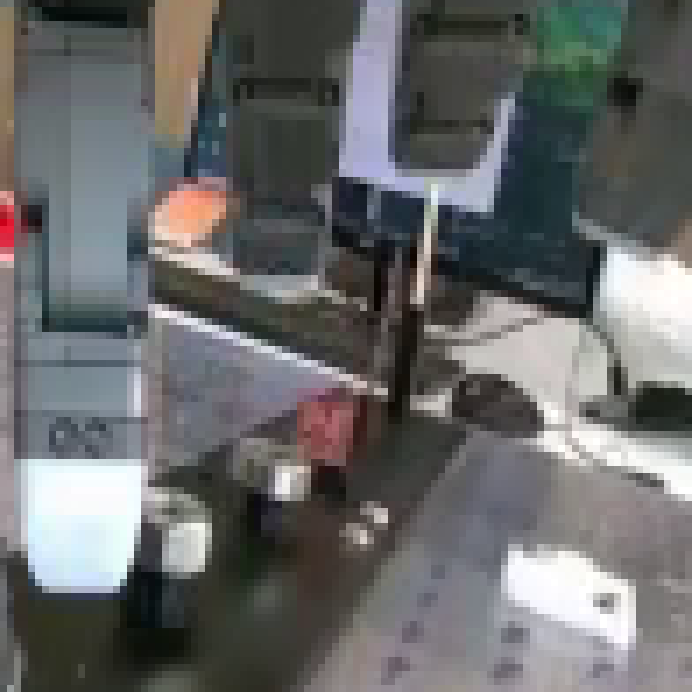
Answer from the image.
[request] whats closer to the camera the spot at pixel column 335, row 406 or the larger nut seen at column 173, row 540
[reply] The larger nut seen at column 173, row 540.
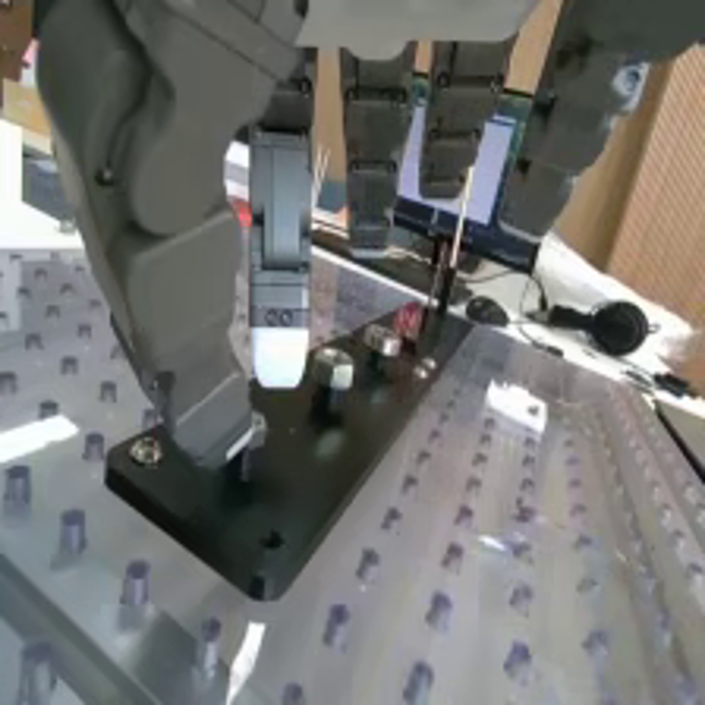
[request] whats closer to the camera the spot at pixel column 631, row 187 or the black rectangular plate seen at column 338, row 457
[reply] The black rectangular plate seen at column 338, row 457.
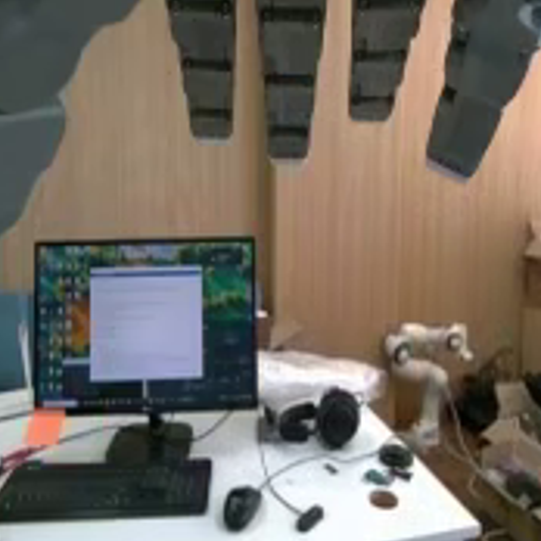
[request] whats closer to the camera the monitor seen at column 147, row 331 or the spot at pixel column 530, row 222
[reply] The monitor seen at column 147, row 331.
